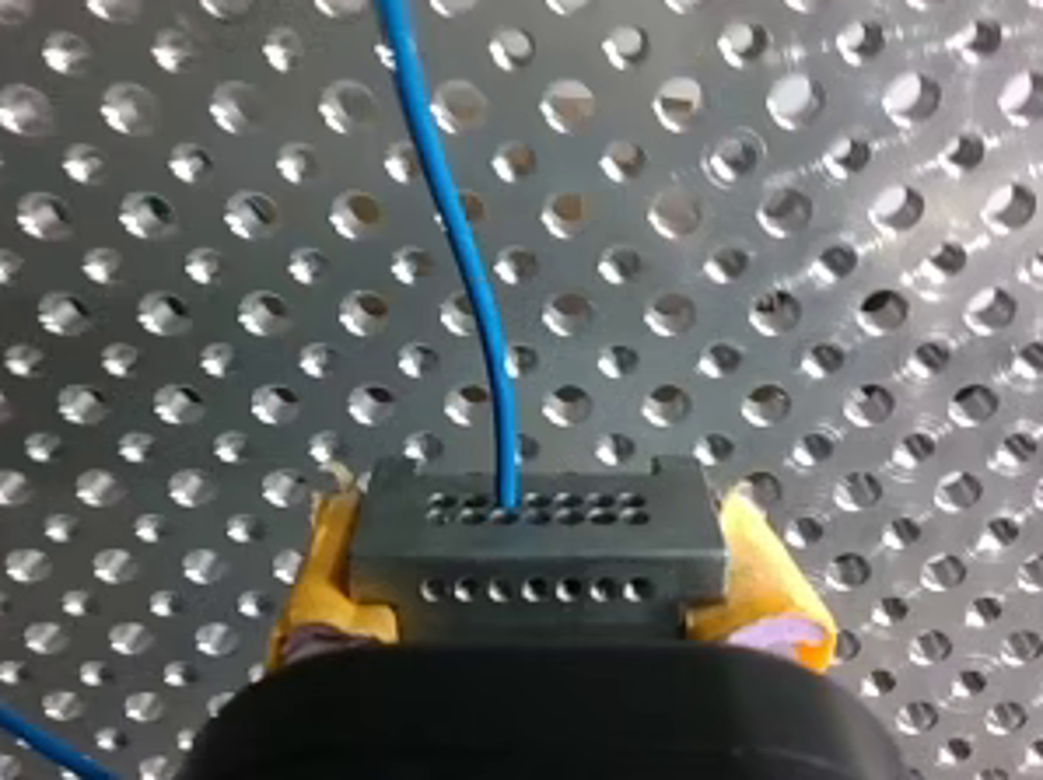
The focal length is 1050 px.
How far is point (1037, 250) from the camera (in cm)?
19.8
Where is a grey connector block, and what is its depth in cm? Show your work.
Location: (589, 564)
Endpoints: (351, 550), (726, 550)
Span in pixels = 726 - 351 = 375 px
True span ≈ 4.1 cm
Distance = focal length * true span / span in pixels = 1050 * 4.1 / 375 = 11.5 cm
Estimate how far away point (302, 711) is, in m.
0.080
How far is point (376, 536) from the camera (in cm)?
11.8
